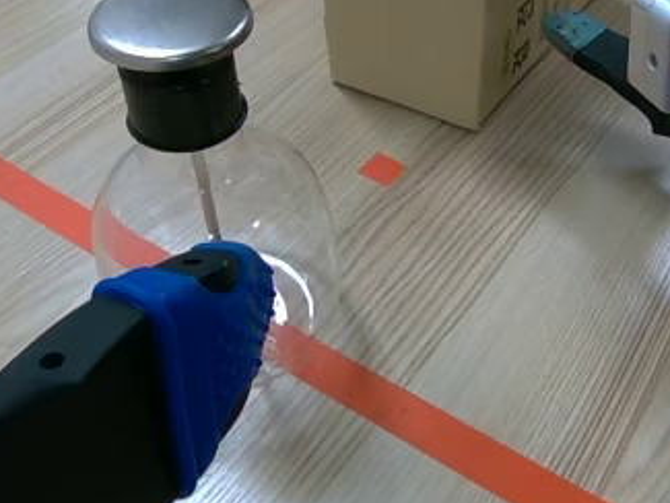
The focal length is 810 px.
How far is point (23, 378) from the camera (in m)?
0.085
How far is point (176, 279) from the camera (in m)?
0.107
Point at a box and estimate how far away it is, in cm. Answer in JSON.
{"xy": [433, 21], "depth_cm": 40.7}
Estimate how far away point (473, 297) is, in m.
0.366
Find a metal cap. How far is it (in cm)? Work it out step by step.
Position in the image: (176, 21)
Endpoints: (89, 25), (252, 25)
Span in the image = 252 − 89 = 163 px
Physical span ≈ 4.9 cm
Depth = focal length × physical span ÷ span in the image = 810 × 4.9 ÷ 163 = 24.3 cm
